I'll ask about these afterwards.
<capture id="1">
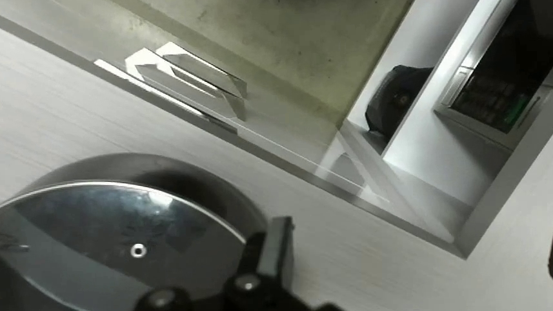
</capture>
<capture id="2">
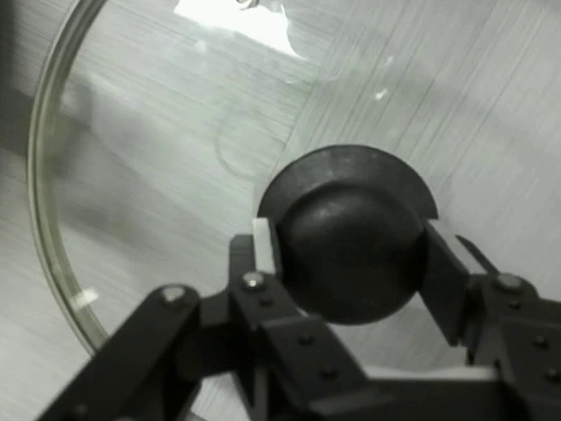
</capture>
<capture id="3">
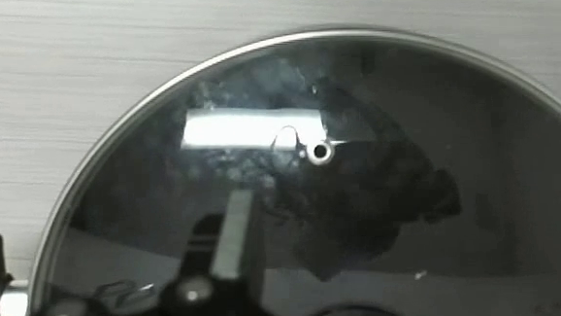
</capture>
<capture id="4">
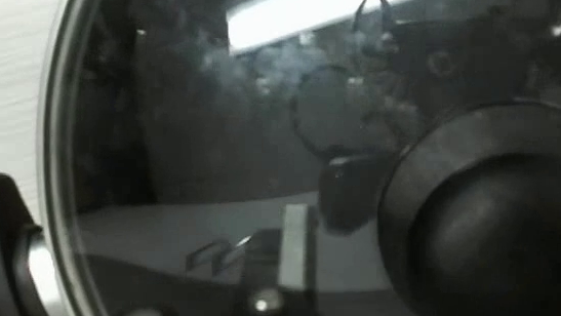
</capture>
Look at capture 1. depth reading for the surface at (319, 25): 51.0 inches
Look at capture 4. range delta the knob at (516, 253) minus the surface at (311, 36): -1.4 inches
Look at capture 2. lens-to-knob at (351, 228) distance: 6.2 inches
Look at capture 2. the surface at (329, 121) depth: 10.4 inches
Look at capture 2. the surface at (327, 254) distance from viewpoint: 6.2 inches
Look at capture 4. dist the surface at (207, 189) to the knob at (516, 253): 3.4 inches
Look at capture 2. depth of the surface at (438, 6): 9.4 inches
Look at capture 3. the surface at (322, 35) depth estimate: 9.8 inches
